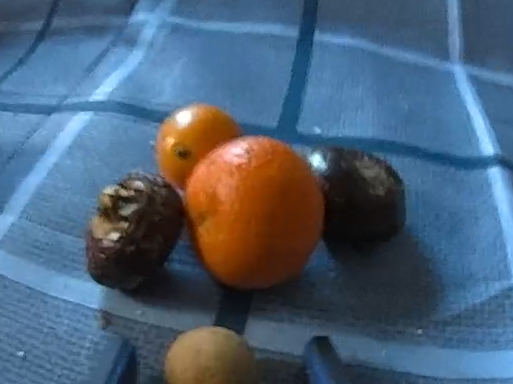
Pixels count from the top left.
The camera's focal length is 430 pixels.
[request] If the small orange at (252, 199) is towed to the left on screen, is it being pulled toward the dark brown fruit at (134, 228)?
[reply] yes
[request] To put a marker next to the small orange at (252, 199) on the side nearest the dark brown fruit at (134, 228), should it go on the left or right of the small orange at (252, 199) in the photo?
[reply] left
